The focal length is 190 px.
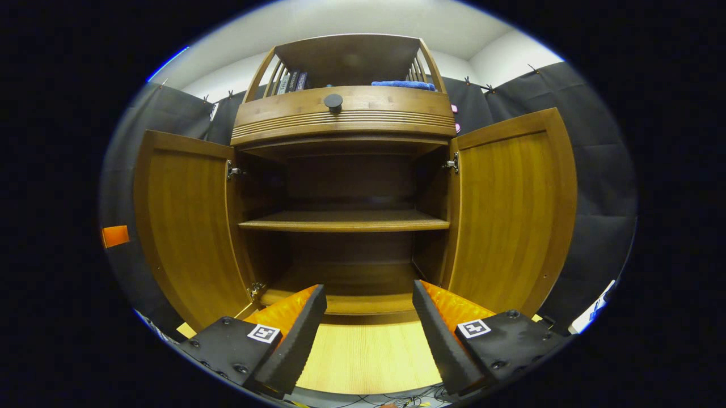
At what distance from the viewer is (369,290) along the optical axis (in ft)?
1.950

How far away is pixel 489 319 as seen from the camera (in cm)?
6.1

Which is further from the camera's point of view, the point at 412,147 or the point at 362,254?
the point at 362,254

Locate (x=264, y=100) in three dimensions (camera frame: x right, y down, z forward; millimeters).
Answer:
(-275, -338, 354)

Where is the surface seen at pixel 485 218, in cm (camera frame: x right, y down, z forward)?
(23.5, 2.2, 29.5)

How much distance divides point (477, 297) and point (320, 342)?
0.456 m

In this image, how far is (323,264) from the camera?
81.8 centimetres

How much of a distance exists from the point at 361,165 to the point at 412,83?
1.479 feet

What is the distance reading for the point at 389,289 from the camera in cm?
59.8

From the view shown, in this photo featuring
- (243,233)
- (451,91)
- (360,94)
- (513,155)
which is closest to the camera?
(513,155)

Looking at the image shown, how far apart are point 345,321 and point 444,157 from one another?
0.663 metres

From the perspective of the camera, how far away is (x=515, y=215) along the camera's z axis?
218 millimetres

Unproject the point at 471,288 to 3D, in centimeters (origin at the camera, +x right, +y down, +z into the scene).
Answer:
(23.9, 20.4, 31.7)

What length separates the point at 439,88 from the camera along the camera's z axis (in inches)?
15.27

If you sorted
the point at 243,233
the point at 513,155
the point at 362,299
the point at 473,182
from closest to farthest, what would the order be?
the point at 513,155, the point at 473,182, the point at 243,233, the point at 362,299

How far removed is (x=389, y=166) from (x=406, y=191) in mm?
143

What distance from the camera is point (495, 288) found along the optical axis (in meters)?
0.241

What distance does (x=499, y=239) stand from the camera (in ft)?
0.828

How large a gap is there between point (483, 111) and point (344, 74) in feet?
3.286

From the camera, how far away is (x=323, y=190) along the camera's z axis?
2.544 feet

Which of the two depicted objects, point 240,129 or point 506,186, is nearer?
point 506,186

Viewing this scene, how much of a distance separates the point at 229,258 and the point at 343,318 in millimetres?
437

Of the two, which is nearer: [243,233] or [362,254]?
[243,233]
